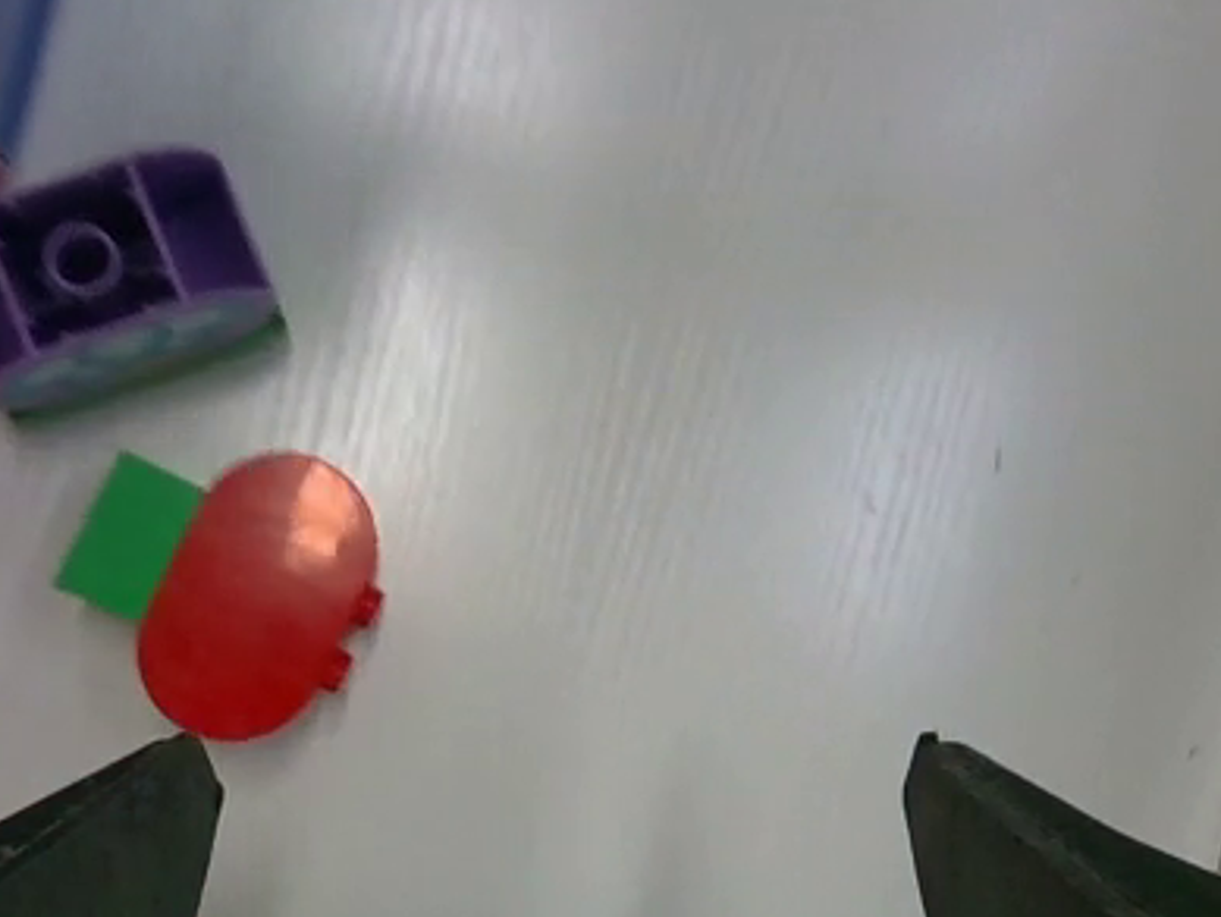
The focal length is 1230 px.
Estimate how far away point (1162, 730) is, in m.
0.332
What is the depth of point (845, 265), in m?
0.316
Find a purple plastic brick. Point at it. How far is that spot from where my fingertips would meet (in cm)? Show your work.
Where the fingertips would meet: pixel (555, 773), depth ≈ 14.9 cm
Purple plastic brick: pixel (114, 274), depth ≈ 23.6 cm
Forward = object depth - fingertip depth = 23.6 - 14.9 = 8.7 cm
Right of the fingertips ≈ -8.9 cm
Down from the fingertips ≈ -8.5 cm
Total distance = sqrt(forward^2 + right^2 + down^2) = sqrt(8.7^2 + (-8.9)^2 + (-8.5)^2) = 15.1 cm
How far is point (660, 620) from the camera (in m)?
0.306
